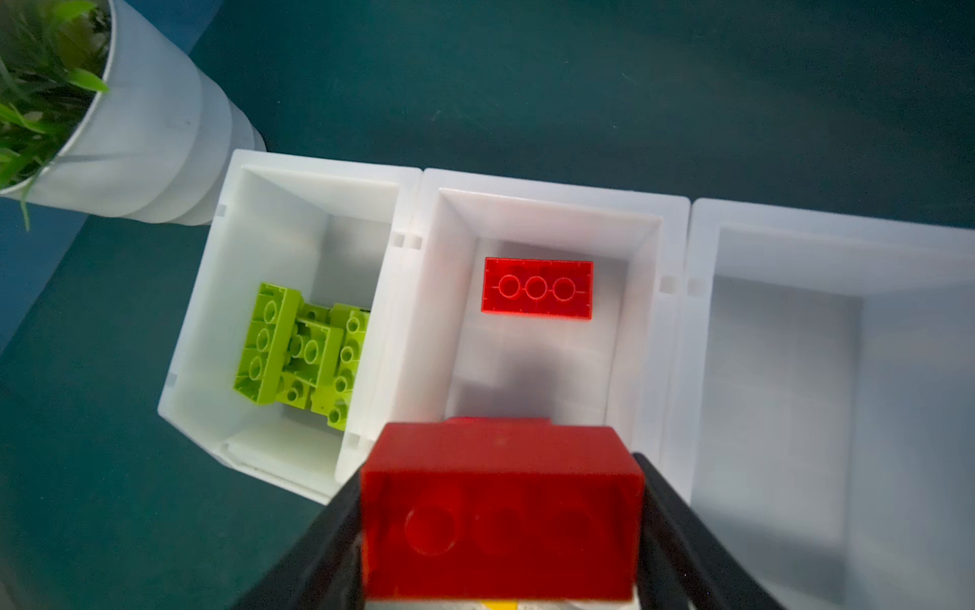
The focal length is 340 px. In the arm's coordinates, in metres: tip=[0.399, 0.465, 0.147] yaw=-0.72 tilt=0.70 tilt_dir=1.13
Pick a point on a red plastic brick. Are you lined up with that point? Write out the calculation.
Red plastic brick: at (502, 505)
Where the gripper would land, going straight down: (485, 478)
Gap right in the image ~ 0.009 m
Gap up in the image ~ 0.001 m
Image right, in the arm's axes = (cos(yaw), sin(yaw)) = (cos(-0.72), sin(-0.72)) = (0.752, -0.659)
Image up, in the arm's axes = (-sin(yaw), cos(yaw)) = (0.659, 0.752)
Move = gap right * image right + gap up * image up = 0.009 * (0.752, -0.659) + 0.001 * (0.659, 0.752) = (0.007, -0.005) m
Goal = tip + move = (0.399, 0.465) + (0.007, -0.005) = (0.406, 0.460) m
Distance to move = sqrt(0.007**2 + (-0.005)**2) = 0.009 m
Lined up (within 0.02 m)? 0.009 < 0.02, so yes
